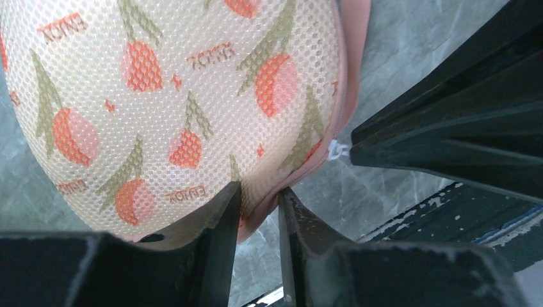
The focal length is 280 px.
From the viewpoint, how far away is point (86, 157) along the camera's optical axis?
13.9 centimetres

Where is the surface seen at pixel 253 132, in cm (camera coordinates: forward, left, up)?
(13.3, 0.8, 1.1)

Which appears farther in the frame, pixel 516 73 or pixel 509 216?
pixel 509 216

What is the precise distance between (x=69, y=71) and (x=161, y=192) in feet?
0.232

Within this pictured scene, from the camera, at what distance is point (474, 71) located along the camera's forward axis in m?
0.085

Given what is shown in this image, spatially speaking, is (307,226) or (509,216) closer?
(307,226)

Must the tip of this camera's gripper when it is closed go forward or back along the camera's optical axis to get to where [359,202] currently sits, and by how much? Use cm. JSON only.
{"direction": "forward", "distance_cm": 6.8}

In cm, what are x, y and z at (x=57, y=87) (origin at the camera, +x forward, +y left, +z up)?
(12.7, 9.9, 3.2)

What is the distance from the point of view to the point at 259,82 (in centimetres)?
12.6

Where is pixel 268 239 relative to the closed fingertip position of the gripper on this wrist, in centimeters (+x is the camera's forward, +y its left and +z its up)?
(7.3, -0.4, -5.0)

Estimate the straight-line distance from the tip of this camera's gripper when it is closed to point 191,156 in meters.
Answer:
0.039

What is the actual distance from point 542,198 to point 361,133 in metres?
0.066

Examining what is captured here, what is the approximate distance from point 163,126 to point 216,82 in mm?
34

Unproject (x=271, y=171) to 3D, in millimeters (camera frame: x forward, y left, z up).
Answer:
(133, 0, -8)

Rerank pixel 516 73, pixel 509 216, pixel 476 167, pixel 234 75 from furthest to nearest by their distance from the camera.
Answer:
pixel 509 216 → pixel 234 75 → pixel 476 167 → pixel 516 73

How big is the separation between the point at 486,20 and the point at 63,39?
244mm

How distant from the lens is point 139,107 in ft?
0.434

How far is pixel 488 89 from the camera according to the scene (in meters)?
0.078

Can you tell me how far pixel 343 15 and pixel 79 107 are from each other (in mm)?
152

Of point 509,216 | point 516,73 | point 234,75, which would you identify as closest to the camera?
point 516,73

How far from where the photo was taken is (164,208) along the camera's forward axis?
0.489 ft

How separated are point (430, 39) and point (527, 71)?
130 millimetres

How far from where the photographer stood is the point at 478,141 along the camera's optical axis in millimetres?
92

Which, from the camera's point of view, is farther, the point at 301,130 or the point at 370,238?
the point at 370,238

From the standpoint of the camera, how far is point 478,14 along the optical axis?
7.04 inches

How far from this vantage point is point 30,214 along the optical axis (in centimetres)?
20.2

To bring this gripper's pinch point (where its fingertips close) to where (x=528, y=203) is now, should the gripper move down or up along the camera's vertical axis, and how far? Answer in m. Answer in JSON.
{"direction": "down", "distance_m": 0.023}
